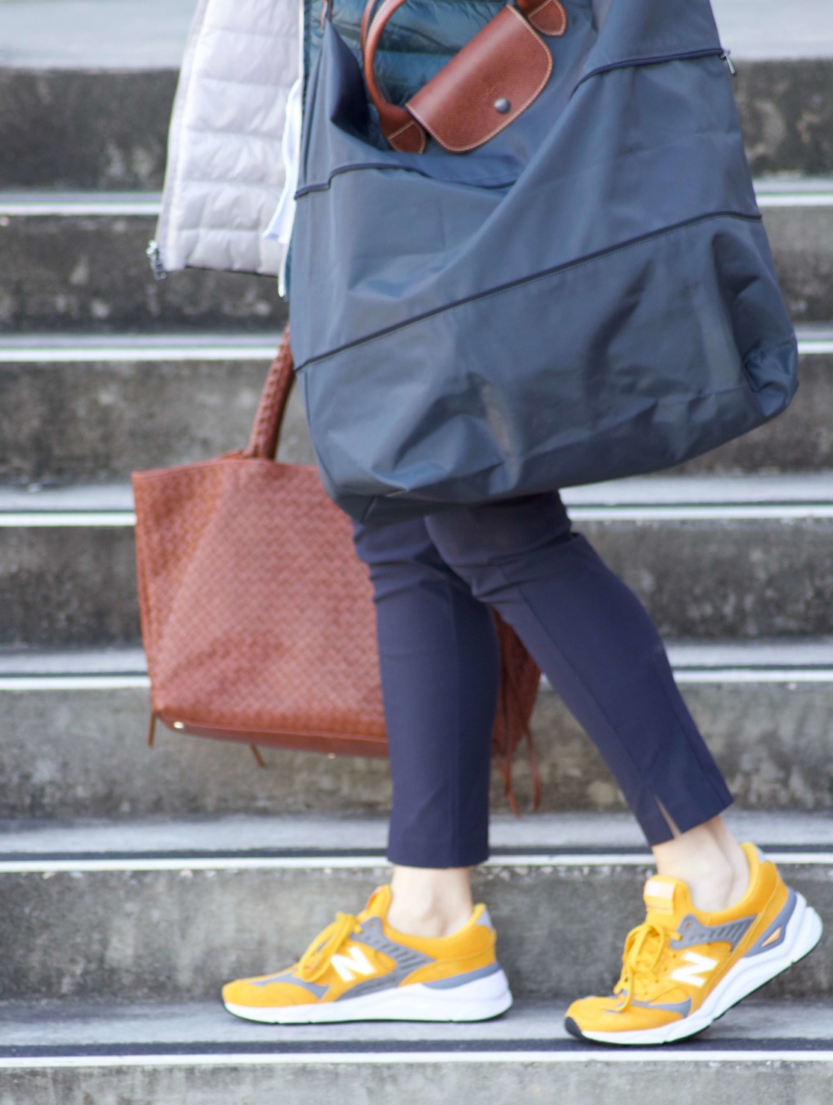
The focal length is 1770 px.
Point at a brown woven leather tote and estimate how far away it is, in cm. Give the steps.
Position in the image: (273, 605)
Opposite edges: (149, 473), (511, 801)
Size in the image = sqrt((511 - 149)**2 + (801 - 473)**2) = 488 px
Actual size ~ 48.7 cm
Depth = focal length * actual size / size in the image = 1770 * 48.7 / 488 = 176.6 cm
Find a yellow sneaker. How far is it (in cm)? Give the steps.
Position in the image: (379, 975)
Opposite edges: (223, 990), (499, 964)
Size in the image = sqrt((499 - 223)**2 + (990 - 964)**2) = 277 px
Actual size ~ 25.7 cm
Depth = focal length * actual size / size in the image = 1770 * 25.7 / 277 = 164.2 cm
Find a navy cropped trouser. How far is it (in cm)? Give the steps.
Position in the image: (467, 672)
Opposite edges: (358, 526), (689, 828)
Size in the image = sqrt((689 - 358)**2 + (828 - 526)**2) = 448 px
Actual size ~ 39.0 cm
Depth = focal length * actual size / size in the image = 1770 * 39.0 / 448 = 154.1 cm
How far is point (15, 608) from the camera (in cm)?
199.2
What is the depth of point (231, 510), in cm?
176.1
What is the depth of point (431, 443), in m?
1.379
